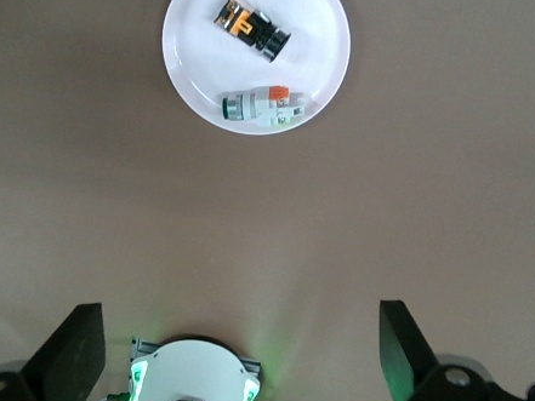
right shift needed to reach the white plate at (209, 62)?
no
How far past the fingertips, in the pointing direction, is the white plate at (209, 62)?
approx. 33.2 cm
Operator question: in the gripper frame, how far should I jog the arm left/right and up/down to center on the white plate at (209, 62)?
left: 5.0 cm and up: 10.2 cm
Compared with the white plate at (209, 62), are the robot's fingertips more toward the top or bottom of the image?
bottom
